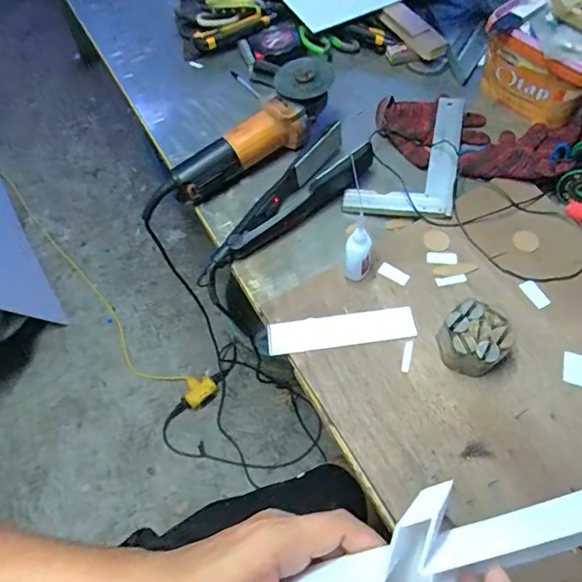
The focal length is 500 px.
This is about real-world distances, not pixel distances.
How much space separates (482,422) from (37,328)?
1.301 meters

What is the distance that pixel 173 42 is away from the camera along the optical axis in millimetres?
906

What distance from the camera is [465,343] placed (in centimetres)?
52.3

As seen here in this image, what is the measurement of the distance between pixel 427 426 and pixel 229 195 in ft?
1.375

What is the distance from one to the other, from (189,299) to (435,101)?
2.996ft

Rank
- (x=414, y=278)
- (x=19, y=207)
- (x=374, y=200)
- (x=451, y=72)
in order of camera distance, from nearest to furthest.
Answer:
1. (x=414, y=278)
2. (x=374, y=200)
3. (x=451, y=72)
4. (x=19, y=207)

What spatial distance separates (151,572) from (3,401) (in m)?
1.264

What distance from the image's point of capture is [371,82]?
0.847 metres

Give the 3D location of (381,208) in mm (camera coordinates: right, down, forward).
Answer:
(125, -113, 676)

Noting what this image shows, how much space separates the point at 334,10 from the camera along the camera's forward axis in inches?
35.52

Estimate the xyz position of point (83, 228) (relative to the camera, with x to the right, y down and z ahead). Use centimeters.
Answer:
(-65.0, -19.7, 160.1)

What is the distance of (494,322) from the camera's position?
0.530m

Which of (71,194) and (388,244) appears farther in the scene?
(71,194)

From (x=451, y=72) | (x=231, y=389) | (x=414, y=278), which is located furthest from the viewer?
(x=231, y=389)

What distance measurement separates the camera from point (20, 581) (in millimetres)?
298

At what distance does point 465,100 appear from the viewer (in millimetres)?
800

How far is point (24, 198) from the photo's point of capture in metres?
1.676

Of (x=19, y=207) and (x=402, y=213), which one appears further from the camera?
(x=19, y=207)

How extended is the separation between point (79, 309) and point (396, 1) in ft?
3.797

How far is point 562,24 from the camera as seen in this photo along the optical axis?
27.06 inches

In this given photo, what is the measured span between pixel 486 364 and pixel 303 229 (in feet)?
1.007

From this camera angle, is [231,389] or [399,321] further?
[231,389]

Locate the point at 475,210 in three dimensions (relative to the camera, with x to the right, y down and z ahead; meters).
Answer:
(0.252, -0.109, 0.660)
